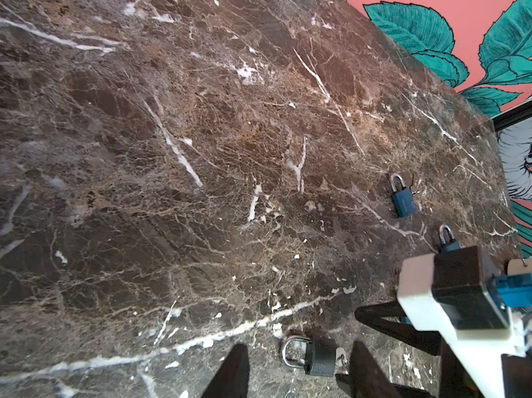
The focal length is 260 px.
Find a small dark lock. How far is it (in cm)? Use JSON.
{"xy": [317, 364], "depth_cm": 24.9}
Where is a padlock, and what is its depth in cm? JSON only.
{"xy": [404, 200], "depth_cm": 38.8}
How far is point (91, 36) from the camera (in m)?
0.22
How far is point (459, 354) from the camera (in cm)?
15.0
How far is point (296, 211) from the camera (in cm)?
29.6
